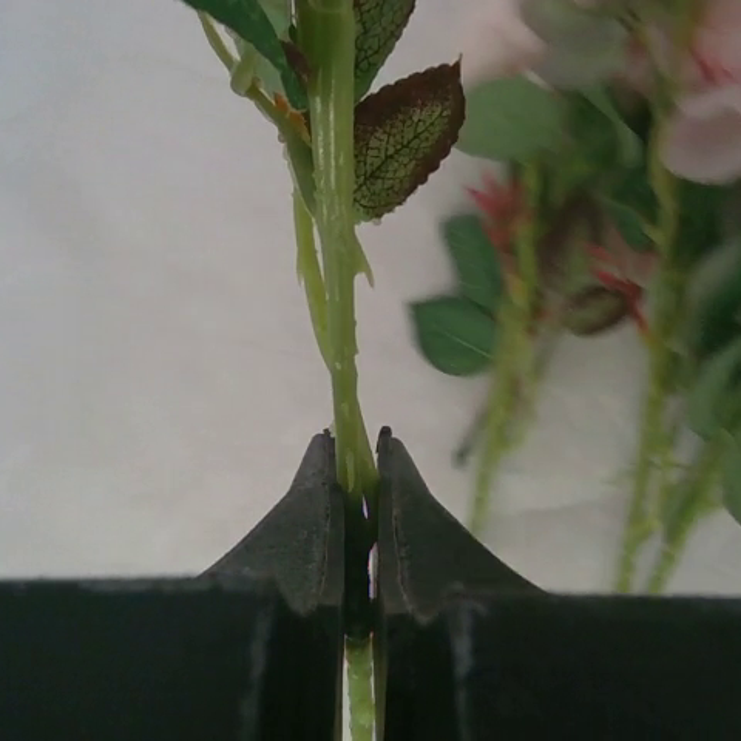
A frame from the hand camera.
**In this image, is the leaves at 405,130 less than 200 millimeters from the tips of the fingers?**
yes

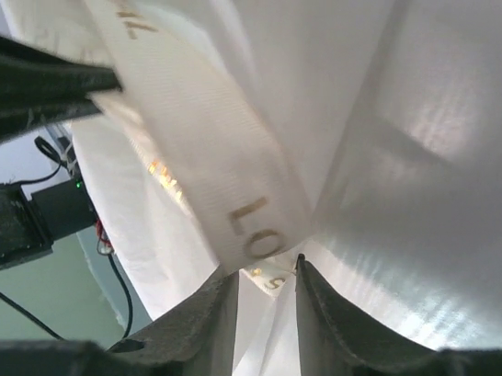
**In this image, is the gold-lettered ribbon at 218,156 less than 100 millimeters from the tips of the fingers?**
yes

